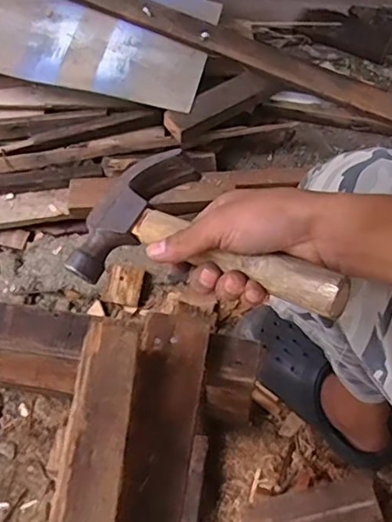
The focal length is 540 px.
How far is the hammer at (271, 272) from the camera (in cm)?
38.7
